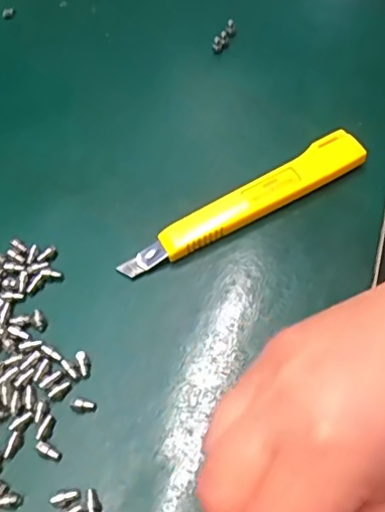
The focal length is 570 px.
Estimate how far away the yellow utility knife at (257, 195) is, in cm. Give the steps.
Edges: (118, 272), (359, 141)
Actual span across the line of sight ≈ 13.6 cm
Apparent span = sqrt((359 - 118)^2 + (272 - 141)^2) = 274 px
Depth = focal length * actual span / apparent span = 570 * 13.6 / 274 = 28.3 cm
